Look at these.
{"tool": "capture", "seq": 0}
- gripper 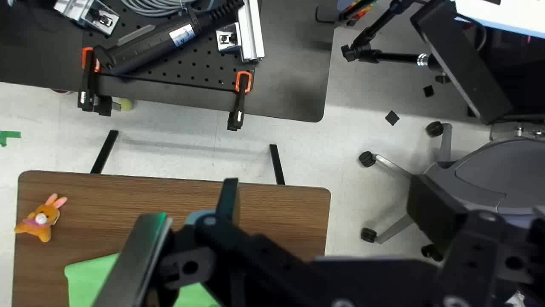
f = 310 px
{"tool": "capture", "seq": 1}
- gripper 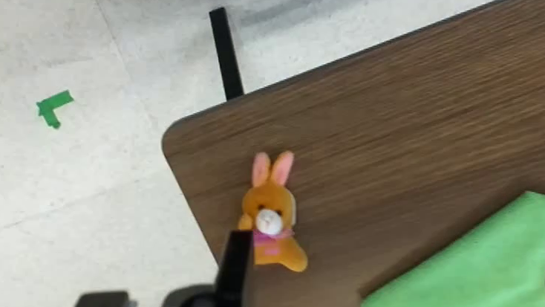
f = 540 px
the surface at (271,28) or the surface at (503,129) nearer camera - the surface at (503,129)
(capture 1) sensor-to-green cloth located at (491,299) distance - 0.4 metres
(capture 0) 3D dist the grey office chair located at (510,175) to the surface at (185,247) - 1.0 metres
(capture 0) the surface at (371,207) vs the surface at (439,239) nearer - the surface at (439,239)
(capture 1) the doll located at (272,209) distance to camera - 0.4 metres
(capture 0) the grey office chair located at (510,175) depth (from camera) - 0.9 metres
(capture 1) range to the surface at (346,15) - 1.0 metres
